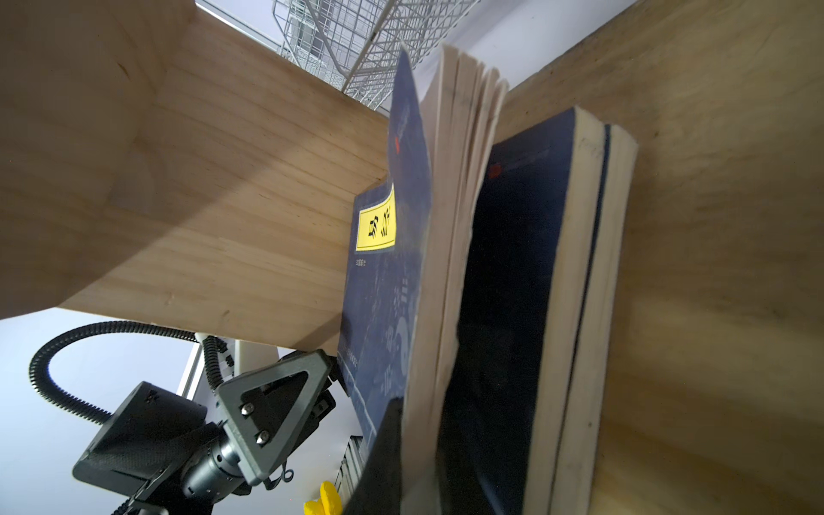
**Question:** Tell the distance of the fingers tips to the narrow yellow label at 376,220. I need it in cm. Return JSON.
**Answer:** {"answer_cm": 11.1}

